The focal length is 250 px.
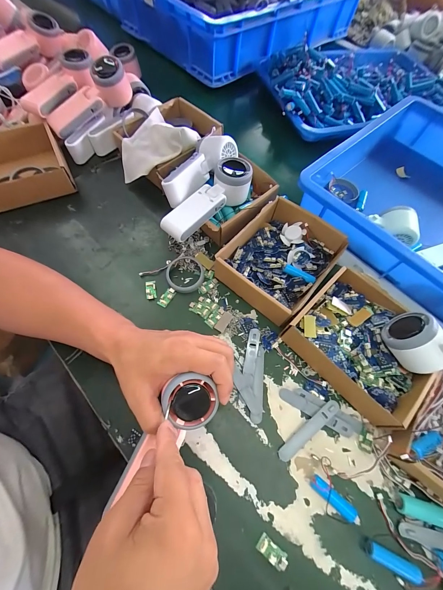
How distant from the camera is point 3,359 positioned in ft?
2.725

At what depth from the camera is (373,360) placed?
0.323 m

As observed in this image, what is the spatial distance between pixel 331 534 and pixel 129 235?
0.480m

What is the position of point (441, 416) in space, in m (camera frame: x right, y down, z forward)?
(0.259, 0.144, 0.293)

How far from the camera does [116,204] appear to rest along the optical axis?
460 mm

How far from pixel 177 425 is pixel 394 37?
1.087 m

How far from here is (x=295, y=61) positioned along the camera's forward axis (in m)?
0.583

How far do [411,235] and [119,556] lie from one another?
0.503m

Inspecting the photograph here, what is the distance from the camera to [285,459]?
29.1 cm

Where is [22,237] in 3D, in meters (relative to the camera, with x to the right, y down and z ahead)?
(-0.326, -0.094, 0.408)

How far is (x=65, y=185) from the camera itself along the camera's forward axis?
1.393 feet

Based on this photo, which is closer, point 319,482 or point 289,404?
point 319,482

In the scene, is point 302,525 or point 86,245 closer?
point 302,525

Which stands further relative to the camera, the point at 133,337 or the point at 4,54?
the point at 4,54

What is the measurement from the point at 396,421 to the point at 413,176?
23.46 inches

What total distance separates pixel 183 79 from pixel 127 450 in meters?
0.821

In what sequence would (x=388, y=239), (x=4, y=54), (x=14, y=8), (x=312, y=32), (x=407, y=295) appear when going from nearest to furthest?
(x=388, y=239) < (x=407, y=295) < (x=4, y=54) < (x=14, y=8) < (x=312, y=32)

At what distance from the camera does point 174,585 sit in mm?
143

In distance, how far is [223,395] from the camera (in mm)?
256

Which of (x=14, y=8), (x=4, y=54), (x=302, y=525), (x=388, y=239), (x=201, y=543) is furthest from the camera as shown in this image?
(x=14, y=8)

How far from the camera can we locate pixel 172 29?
57.9cm

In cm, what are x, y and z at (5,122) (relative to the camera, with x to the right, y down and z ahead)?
(-38.7, -30.9, 44.8)

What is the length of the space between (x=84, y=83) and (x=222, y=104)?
33.6 centimetres
